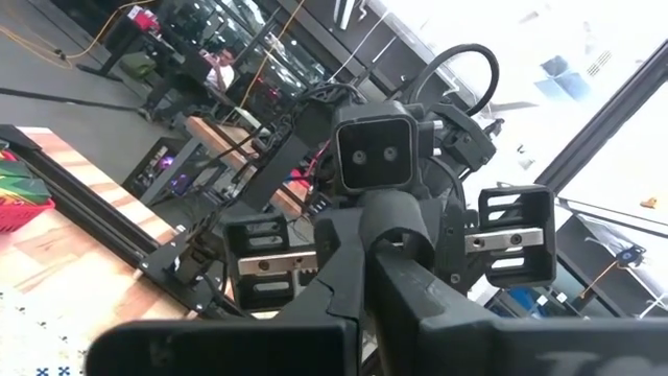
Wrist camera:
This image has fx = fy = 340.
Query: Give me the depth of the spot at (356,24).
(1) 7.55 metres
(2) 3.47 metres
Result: 2
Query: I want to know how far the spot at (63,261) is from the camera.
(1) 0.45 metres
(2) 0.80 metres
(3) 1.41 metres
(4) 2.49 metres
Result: 1
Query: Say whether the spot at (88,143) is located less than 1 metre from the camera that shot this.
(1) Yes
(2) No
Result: 2
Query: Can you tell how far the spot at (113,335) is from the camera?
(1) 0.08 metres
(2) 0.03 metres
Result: 2
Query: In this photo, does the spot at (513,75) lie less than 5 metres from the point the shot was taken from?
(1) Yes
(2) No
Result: 1
